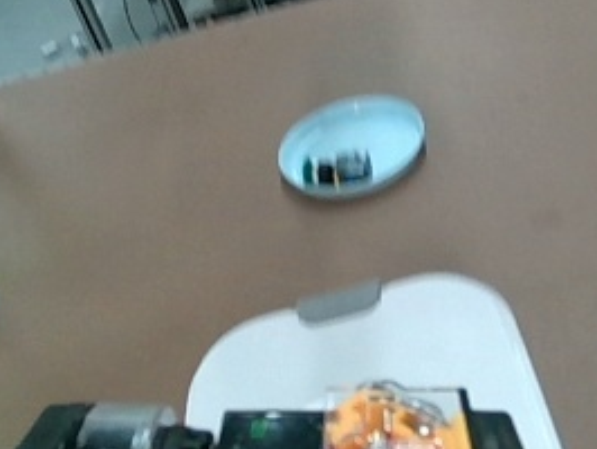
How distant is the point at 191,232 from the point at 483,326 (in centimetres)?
49.1

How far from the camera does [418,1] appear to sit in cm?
135.9

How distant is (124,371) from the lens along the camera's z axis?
2.980ft

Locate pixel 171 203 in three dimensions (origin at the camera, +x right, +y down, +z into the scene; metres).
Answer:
(-0.160, -0.029, 1.119)

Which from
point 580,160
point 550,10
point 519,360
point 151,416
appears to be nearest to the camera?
point 151,416

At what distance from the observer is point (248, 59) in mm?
1368

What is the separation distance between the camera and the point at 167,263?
102.7cm

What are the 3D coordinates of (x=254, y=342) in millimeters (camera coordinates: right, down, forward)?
(-34, 91, 701)

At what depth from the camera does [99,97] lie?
1.402 m

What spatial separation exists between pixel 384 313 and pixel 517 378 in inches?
4.72

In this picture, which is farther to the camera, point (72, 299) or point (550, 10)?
point (550, 10)

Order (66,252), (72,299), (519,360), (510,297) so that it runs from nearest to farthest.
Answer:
(519,360)
(510,297)
(72,299)
(66,252)

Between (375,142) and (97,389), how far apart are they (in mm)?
437

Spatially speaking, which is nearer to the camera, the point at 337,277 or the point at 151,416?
the point at 151,416

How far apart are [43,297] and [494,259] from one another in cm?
52.4

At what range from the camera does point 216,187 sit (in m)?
1.118

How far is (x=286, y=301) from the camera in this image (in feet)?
3.013

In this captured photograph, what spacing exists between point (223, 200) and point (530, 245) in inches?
15.52

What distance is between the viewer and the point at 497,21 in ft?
4.090

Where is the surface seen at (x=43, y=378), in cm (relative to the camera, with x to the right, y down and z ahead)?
(-26.3, 15.7, 93.4)

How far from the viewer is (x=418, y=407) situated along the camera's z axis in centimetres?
14.6

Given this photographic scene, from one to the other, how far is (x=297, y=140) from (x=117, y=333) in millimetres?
335

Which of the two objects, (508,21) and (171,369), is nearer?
(171,369)
